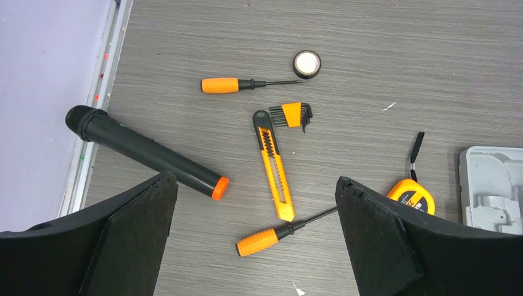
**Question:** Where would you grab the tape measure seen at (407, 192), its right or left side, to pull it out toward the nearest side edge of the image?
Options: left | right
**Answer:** right

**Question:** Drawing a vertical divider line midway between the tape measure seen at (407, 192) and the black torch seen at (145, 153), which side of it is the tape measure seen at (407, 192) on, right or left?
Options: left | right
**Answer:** right

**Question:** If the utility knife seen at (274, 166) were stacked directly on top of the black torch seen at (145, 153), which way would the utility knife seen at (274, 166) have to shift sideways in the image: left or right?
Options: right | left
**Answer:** left

